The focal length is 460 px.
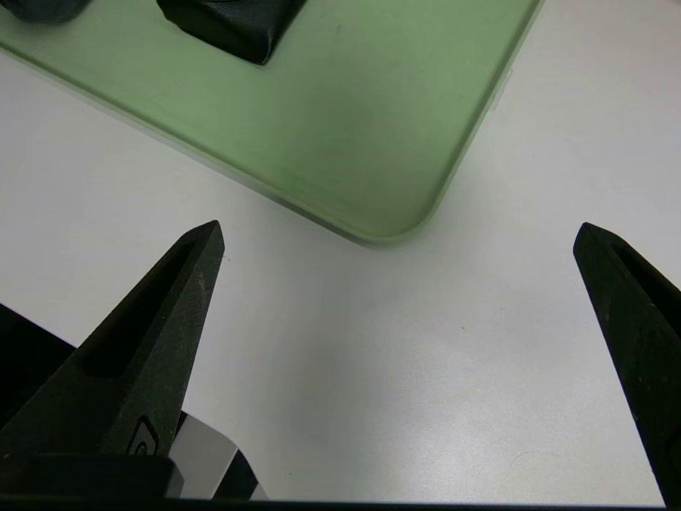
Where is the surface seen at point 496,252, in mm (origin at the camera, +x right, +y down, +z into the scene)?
(94, -2, 275)

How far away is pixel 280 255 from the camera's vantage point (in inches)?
11.28

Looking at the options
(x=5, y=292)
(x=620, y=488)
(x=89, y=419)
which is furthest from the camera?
(x=5, y=292)

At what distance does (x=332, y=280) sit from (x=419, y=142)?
0.332 ft

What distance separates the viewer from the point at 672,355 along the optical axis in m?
0.076

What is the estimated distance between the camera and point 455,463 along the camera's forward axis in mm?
264

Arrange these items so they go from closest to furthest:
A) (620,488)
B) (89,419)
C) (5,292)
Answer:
1. (89,419)
2. (620,488)
3. (5,292)

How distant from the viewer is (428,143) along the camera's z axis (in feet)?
0.932

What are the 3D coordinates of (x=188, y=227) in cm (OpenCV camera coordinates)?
(-9.5, -1.8, 29.3)

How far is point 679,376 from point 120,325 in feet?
0.310

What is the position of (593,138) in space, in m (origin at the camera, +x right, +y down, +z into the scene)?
(0.156, -0.073, 0.277)

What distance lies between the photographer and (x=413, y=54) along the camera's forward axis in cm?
29.1

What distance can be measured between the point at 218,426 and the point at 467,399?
15.0 centimetres

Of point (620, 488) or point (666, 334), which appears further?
point (620, 488)

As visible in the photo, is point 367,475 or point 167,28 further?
point 167,28

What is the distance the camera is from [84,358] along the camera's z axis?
73 millimetres

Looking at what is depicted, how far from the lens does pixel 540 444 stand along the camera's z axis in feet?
0.855

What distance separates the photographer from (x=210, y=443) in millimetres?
280

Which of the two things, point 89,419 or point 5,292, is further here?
point 5,292

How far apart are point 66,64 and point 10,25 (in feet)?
0.162

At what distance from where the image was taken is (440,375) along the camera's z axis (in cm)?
27.0

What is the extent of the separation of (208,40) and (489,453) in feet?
1.013

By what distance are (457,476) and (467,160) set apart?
188mm
